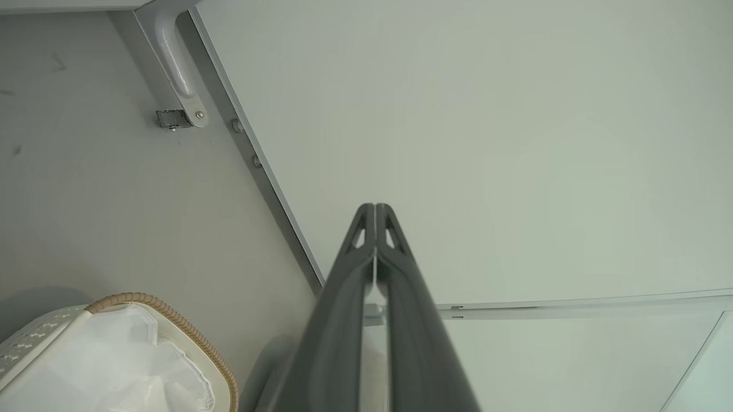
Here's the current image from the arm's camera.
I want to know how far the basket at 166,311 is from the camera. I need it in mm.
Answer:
338 mm
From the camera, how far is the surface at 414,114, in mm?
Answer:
558 mm
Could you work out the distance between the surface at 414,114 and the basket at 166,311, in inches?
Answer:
20.2 in
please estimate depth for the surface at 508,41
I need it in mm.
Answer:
459 mm
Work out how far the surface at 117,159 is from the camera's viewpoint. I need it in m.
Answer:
0.435 m
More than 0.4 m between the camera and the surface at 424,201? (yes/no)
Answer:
yes
